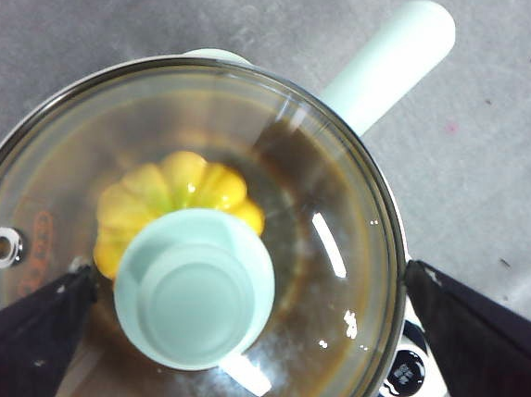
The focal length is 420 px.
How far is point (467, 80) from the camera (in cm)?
32.4
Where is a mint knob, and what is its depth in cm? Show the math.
Location: (194, 286)
Endpoints: (122, 329), (265, 248)
Size in pixels = √((265 - 122)² + (329 - 248)²) = 164 px
Real size ≈ 4.5 cm
Distance from the camera = focal length · real size / size in pixels = 420 · 4.5 / 164 = 11.5 cm
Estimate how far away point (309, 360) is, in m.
0.152
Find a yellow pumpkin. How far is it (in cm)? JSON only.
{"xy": [180, 189], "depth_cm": 15.0}
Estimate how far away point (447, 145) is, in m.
0.320
